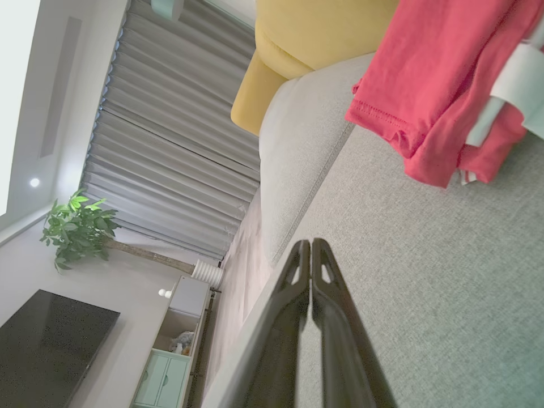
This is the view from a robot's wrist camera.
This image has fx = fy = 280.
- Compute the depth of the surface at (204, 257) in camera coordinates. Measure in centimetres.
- 418.3 cm
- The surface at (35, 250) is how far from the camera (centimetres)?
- 308.6 cm
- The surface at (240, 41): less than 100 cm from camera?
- No
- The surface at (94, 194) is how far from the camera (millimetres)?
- 3863 mm
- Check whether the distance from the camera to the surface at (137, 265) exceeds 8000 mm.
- No
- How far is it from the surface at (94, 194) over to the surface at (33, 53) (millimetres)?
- 1671 mm
